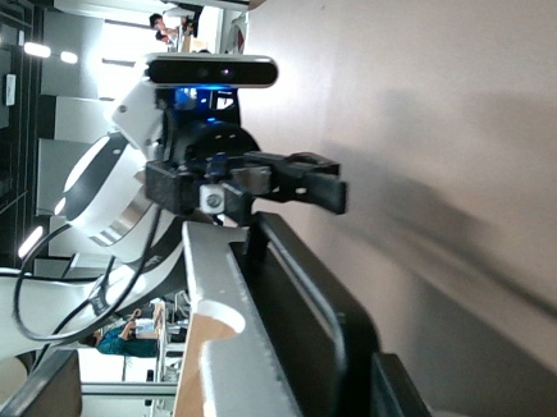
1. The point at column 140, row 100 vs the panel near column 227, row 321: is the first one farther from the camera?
yes
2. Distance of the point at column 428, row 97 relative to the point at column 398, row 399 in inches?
12.2 in
